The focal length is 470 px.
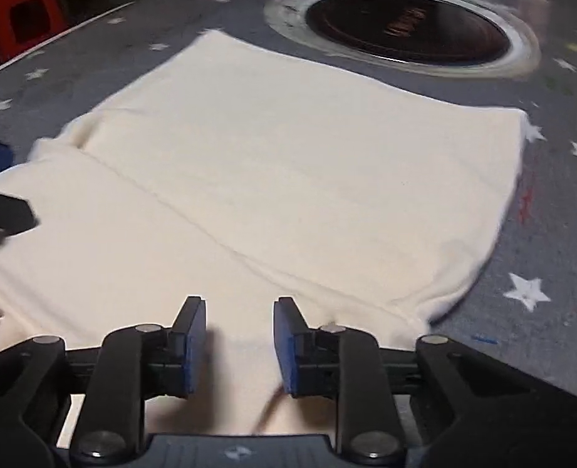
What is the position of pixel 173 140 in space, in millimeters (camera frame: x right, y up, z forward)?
(-72, 59, 285)

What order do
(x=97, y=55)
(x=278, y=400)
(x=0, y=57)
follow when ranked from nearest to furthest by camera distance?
(x=278, y=400) < (x=97, y=55) < (x=0, y=57)

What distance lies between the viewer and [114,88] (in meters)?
0.352

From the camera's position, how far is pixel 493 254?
0.742 feet

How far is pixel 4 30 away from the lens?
152.5 cm

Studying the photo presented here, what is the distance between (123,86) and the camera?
0.354 metres

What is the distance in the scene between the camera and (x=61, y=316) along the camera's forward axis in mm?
177

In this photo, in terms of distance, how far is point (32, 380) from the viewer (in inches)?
2.64

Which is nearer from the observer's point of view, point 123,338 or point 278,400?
point 123,338

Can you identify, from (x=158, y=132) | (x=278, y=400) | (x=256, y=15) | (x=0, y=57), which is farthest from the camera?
(x=0, y=57)

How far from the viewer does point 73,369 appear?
3.31 inches

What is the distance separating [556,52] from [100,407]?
53.6cm

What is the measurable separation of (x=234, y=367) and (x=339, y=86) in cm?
23.6

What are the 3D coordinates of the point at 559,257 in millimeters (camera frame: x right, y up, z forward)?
(148, -15, 223)

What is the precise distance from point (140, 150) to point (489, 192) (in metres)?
0.210

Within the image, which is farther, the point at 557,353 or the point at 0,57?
the point at 0,57

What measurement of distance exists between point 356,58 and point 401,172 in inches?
6.89

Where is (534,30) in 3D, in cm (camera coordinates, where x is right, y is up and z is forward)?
(30.6, 23.6, 47.0)

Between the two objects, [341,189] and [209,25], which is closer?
[341,189]

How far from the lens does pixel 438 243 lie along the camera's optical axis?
220 mm

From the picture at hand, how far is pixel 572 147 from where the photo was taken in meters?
0.297

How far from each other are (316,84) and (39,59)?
29.8cm

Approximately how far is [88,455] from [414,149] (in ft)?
0.844
